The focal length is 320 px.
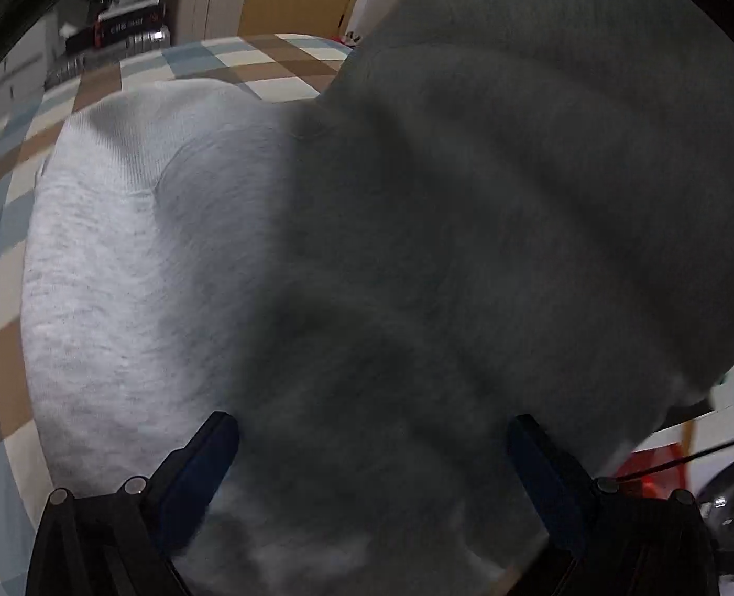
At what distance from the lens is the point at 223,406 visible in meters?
0.103

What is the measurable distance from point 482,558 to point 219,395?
0.121 meters

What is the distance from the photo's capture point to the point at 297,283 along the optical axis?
0.413 ft

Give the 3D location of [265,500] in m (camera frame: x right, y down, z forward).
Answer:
(-0.034, 0.066, 0.087)

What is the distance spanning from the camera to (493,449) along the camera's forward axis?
103 millimetres

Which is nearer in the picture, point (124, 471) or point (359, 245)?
point (124, 471)

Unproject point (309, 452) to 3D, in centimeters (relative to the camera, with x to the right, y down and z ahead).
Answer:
(-2.0, 5.1, 9.8)

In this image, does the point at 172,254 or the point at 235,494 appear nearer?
the point at 235,494

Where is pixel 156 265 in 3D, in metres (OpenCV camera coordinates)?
(-0.097, -0.017, 0.126)

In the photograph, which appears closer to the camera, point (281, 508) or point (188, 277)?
point (281, 508)

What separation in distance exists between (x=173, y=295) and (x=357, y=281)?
80mm

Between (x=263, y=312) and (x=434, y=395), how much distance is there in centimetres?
7.1

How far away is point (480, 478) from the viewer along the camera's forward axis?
100 millimetres

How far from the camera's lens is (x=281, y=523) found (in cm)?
8.4

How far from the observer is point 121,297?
114 mm

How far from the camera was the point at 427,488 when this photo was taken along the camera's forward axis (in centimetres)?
9.7

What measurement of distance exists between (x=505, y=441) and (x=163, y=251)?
169 mm

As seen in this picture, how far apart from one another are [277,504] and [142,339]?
8.5 centimetres

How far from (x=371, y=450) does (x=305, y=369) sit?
0.037 metres

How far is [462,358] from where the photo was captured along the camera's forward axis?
0.115 meters

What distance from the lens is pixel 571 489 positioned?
0.060 meters
